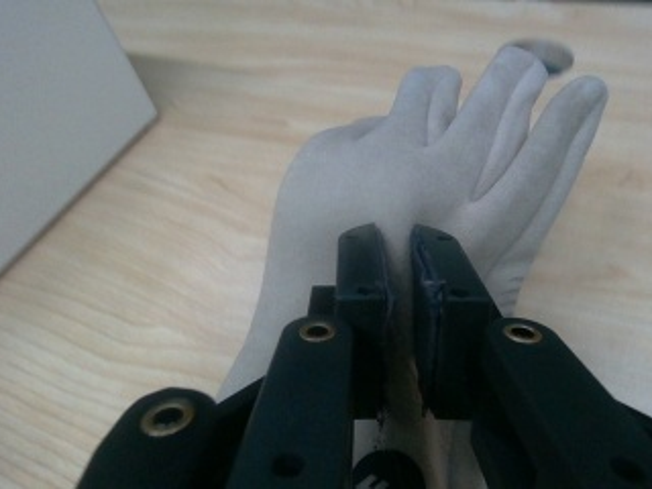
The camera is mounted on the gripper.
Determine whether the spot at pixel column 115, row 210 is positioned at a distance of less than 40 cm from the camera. Yes
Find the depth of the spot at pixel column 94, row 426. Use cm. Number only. 19.0
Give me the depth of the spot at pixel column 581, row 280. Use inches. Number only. 7.5
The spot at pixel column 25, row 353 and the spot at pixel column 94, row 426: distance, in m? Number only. 0.060
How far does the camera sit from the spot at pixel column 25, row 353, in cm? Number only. 21.8
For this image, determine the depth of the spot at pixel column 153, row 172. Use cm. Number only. 28.7
